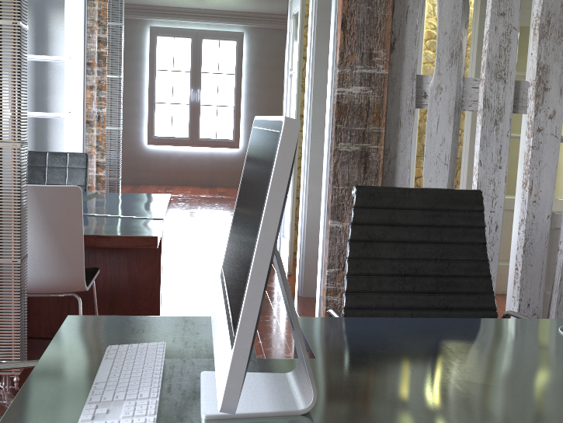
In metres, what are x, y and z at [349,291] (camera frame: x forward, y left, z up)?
(2.07, -0.21, -0.24)

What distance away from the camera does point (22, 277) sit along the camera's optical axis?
2403 millimetres

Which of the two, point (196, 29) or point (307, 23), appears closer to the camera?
point (307, 23)

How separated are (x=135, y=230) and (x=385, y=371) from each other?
2.14 m

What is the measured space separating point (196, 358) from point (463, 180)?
3935 mm

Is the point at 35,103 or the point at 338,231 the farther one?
the point at 35,103

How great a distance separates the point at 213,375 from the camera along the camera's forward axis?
4.16ft

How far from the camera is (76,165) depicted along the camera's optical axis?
4850mm

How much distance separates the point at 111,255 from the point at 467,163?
2639 millimetres

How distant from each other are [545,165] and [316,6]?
2.46m

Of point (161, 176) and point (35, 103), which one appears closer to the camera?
point (35, 103)

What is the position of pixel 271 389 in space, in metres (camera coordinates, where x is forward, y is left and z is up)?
(1.21, 0.02, -0.31)

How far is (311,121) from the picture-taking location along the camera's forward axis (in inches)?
183

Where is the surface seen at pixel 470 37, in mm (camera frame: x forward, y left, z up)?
(5980, -1651, 1519)

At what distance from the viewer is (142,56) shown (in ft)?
38.3

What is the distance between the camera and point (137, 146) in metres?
11.9

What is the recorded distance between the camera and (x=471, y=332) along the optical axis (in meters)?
1.63

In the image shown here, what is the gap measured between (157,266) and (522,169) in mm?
2206

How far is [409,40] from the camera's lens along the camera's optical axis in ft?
7.85

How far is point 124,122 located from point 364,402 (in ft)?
36.5

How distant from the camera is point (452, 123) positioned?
8.05ft

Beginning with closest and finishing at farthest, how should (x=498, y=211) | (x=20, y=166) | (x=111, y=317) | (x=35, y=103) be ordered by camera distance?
(x=111, y=317) < (x=20, y=166) < (x=498, y=211) < (x=35, y=103)

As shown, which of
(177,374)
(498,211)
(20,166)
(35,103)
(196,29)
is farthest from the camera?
(196,29)
